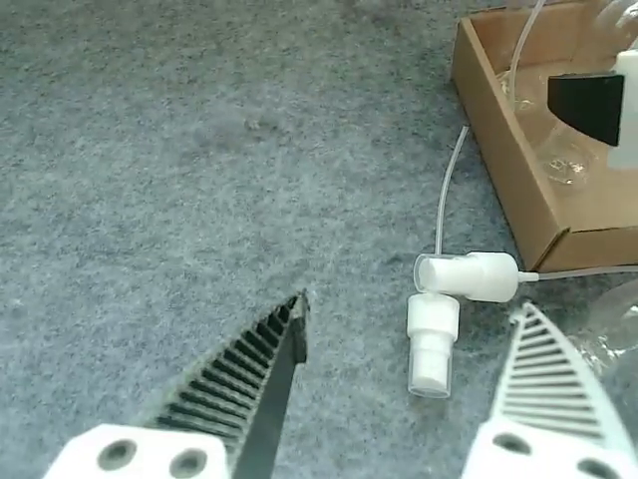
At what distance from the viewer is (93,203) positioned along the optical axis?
0.263 meters

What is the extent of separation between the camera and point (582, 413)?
0.081 m

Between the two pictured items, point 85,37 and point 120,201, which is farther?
point 85,37

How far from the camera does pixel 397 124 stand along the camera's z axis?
0.910 feet

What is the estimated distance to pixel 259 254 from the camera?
23.6cm

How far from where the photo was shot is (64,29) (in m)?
0.354

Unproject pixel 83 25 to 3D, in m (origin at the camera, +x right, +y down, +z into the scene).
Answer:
(-0.185, -0.169, 0.354)

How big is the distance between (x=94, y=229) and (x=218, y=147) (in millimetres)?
86

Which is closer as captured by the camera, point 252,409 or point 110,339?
point 252,409

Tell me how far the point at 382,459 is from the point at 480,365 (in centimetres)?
5.9

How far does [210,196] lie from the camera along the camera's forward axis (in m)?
0.259

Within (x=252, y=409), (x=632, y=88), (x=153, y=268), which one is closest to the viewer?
(x=252, y=409)

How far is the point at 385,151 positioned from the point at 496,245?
84 mm

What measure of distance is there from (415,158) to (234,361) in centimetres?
19.0

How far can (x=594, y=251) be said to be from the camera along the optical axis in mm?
201

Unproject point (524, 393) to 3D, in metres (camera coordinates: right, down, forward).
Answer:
(0.040, 0.030, 0.088)

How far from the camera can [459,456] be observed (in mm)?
181
